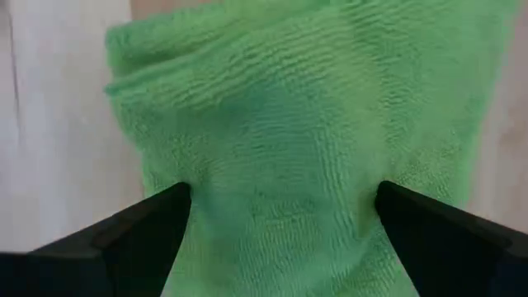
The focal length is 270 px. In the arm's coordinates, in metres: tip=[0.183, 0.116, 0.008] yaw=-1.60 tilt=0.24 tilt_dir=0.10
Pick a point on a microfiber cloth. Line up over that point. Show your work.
Microfiber cloth: at (288, 141)
Going straight down, the gripper lands at: (289, 193)
Gap right in the image ≈ -0.002 m
Gap up in the image ≈ 0.022 m
Image right, in the arm's axes = (cos(yaw), sin(yaw)) = (cos(-1.60), sin(-1.60)) = (-0.029, -1.000)
Image up, in the arm's axes = (-sin(yaw), cos(yaw)) = (1.000, -0.029)
Move = gap right × image right + gap up × image up = -0.002 × (-0.029, -1.000) + 0.022 × (1.000, -0.029) = (0.022, 0.001) m
New position = tip + move = (0.183, 0.116) + (0.022, 0.001) = (0.205, 0.117) m
Length of the move = √(0.022² + 0.001²) = 0.022 m
Already lined up (within 0.02 m)? 0.022 ≥ 0.02, so no
